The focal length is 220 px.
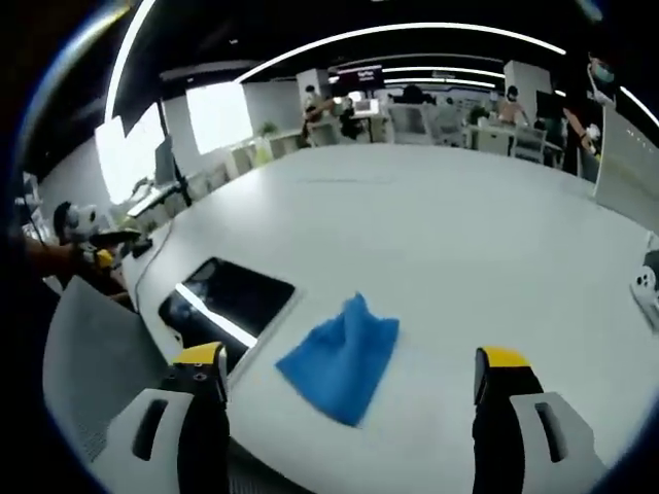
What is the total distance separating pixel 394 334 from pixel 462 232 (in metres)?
0.227

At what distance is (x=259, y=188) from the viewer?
68.4cm

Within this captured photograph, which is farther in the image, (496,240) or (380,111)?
(380,111)

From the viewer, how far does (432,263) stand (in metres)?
0.274

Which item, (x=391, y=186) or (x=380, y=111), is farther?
(x=380, y=111)

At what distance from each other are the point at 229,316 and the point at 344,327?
0.153 meters

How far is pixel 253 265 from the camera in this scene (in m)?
0.334

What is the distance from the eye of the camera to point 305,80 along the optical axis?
157.91 inches

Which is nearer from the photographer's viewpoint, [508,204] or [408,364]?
[408,364]

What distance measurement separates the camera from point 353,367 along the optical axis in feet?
0.556

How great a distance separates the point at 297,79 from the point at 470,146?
4605 millimetres

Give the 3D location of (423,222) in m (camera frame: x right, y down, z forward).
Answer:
(0.146, -0.051, 0.357)

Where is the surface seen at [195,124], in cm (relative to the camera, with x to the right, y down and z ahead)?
(-279.6, -247.6, 294.5)

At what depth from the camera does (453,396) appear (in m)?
0.137

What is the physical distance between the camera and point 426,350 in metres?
0.181

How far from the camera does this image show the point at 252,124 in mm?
3918

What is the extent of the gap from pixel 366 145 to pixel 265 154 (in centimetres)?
323.4

